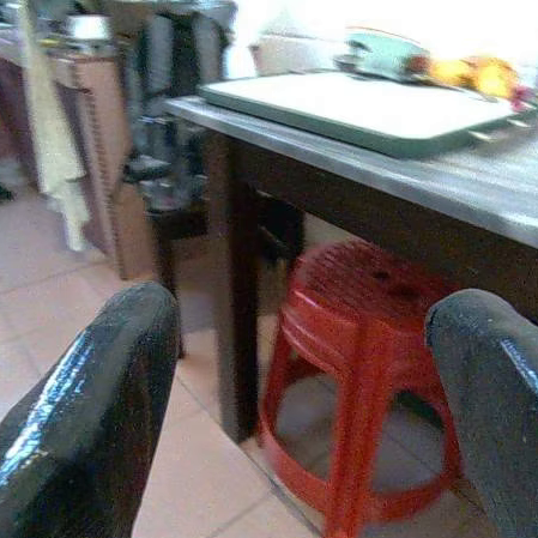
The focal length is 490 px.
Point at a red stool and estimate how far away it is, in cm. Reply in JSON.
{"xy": [356, 304], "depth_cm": 66.8}
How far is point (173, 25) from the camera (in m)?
1.131
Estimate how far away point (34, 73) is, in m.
1.325
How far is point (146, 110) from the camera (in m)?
1.171
